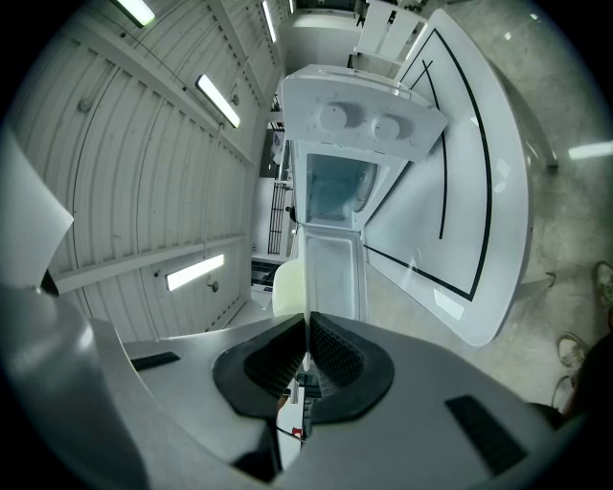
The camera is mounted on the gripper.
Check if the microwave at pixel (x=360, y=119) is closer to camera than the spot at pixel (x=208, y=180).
Yep
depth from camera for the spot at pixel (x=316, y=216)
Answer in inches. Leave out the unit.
20.4
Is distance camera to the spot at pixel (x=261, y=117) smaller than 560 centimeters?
Yep
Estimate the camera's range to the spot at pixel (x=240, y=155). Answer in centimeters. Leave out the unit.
255.6
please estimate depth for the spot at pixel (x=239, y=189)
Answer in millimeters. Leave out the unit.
3050
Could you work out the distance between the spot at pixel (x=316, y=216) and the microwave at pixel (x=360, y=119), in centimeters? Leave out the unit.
37.5
